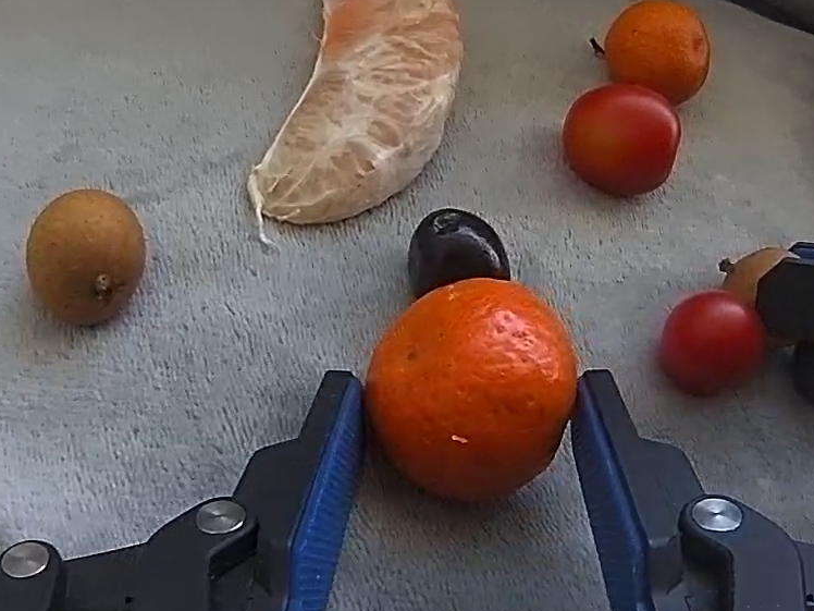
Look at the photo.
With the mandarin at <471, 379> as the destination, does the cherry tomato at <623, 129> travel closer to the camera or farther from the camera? closer
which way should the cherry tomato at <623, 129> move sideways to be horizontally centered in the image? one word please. left
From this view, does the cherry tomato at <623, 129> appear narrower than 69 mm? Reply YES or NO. YES.
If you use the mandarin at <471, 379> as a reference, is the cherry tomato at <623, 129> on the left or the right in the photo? right
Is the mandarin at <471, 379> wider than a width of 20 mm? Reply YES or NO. YES.
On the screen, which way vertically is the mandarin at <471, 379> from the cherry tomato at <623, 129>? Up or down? down
